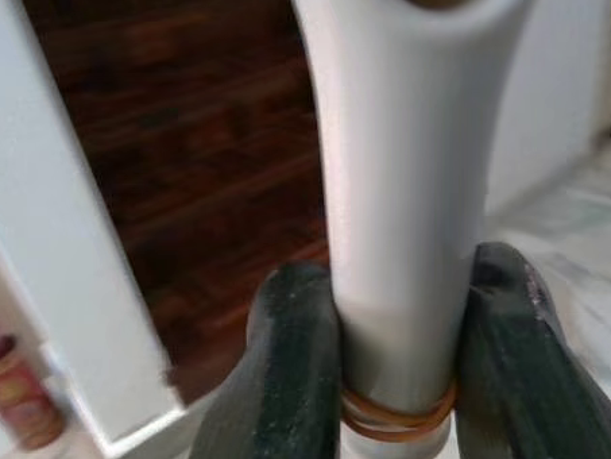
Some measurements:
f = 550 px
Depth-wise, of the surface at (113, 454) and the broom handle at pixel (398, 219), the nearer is the broom handle at pixel (398, 219).
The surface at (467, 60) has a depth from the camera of 6.3 cm.
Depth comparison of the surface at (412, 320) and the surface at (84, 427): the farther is the surface at (84, 427).
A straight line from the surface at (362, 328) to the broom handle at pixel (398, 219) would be 2.1 cm long.
